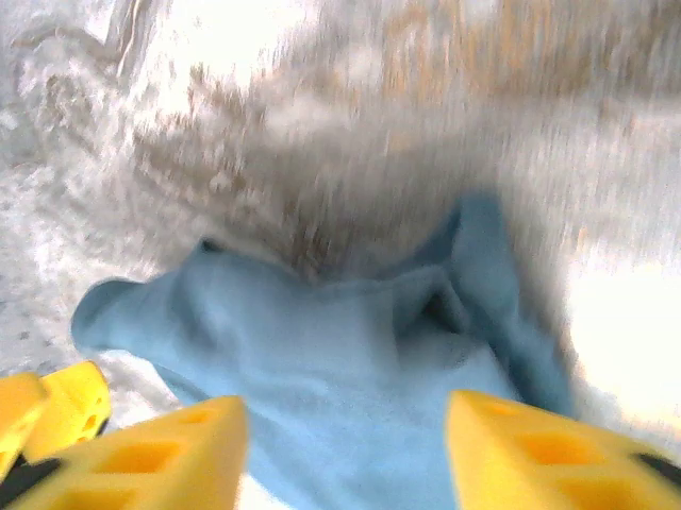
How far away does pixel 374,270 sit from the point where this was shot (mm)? 170
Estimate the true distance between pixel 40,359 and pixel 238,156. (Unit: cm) 61.5
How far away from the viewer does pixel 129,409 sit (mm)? 519
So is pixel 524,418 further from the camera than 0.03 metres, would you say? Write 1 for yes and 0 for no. 1
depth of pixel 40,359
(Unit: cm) 60.5
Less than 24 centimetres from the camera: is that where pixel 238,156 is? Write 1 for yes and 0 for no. 1
